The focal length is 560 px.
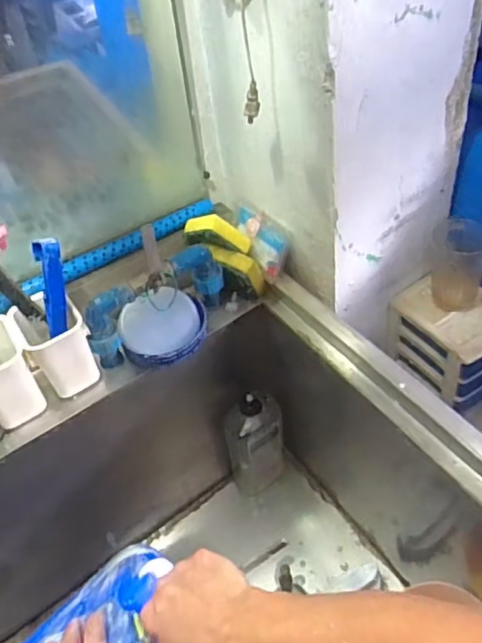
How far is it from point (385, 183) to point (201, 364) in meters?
0.49

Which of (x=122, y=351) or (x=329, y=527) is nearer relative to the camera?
(x=122, y=351)

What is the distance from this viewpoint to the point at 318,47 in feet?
1.77

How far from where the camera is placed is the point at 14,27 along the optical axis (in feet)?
6.61

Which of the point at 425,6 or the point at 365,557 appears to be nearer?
the point at 425,6

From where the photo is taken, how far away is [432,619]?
1.293 ft

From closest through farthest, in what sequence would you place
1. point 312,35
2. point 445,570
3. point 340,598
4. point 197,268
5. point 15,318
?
point 340,598 < point 312,35 < point 15,318 < point 197,268 < point 445,570

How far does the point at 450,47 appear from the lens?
0.64m

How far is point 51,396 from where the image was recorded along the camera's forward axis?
2.547ft

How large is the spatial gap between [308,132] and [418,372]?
19.71 inches

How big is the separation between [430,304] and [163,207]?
45.7 centimetres

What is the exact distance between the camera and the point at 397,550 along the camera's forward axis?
99.4 cm

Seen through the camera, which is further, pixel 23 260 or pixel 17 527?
pixel 17 527

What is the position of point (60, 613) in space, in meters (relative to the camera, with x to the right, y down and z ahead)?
(-0.190, 0.306, 0.655)

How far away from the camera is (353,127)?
614 mm

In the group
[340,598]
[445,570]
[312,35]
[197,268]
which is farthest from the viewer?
[445,570]

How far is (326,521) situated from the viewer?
1.04m

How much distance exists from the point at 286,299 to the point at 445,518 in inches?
20.91

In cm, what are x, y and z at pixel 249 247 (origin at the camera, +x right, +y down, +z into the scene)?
(1.3, -11.3, 82.8)

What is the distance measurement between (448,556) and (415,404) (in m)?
0.48

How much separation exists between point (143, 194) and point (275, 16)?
14.14 inches

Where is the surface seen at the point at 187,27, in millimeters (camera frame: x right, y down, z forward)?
(-72, -396, 711)

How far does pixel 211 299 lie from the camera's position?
841mm
